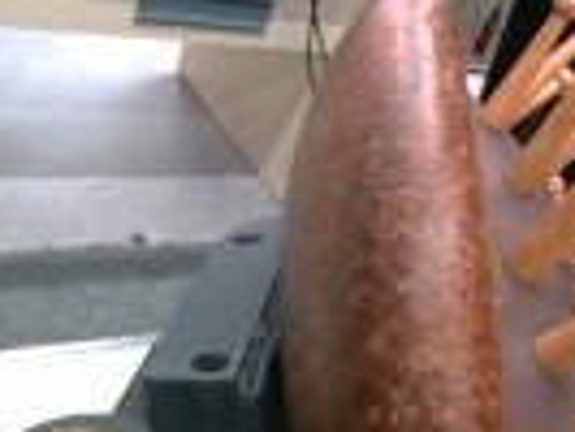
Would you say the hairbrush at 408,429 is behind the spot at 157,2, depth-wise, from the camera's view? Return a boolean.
false

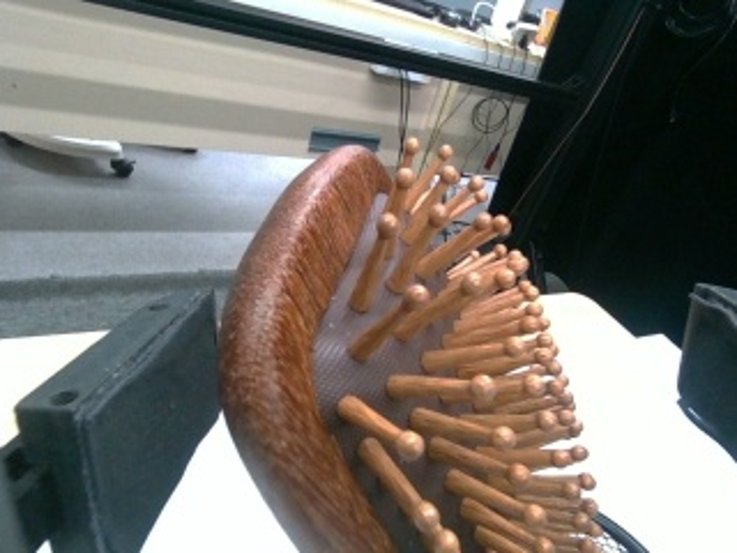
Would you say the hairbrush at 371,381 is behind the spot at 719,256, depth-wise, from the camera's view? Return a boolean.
false

